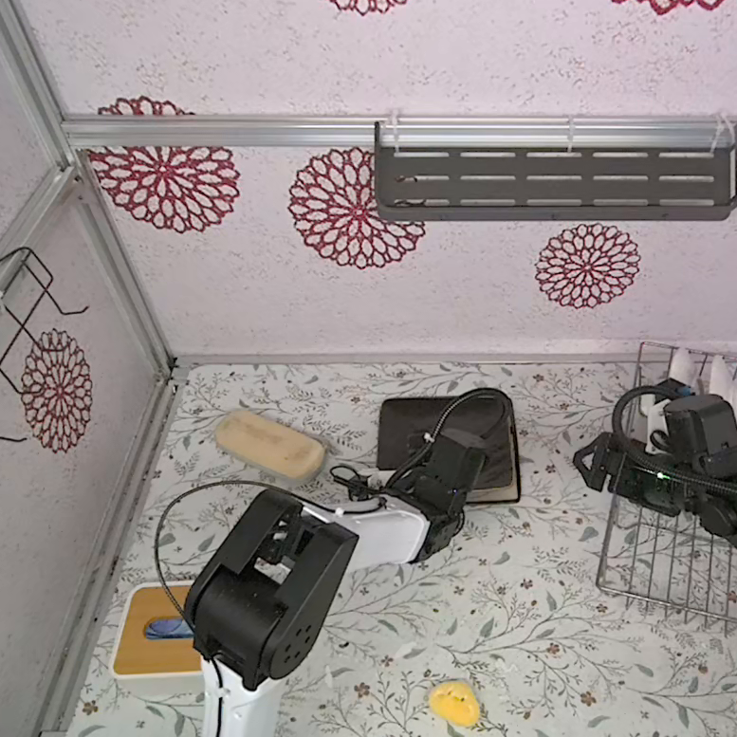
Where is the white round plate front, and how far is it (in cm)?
(683, 361), 100.8 cm
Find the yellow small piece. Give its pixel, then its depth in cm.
(455, 701), 84.0 cm
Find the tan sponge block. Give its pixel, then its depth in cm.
(252, 438), 107.6 cm
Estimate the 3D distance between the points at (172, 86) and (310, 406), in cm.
49.7
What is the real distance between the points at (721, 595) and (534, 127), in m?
0.673
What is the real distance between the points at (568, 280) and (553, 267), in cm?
4.0
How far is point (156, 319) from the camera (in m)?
1.202
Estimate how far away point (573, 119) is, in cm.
93.9
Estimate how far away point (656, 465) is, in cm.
76.0
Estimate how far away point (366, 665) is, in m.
0.896
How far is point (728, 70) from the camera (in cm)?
90.2
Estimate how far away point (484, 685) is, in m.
0.881
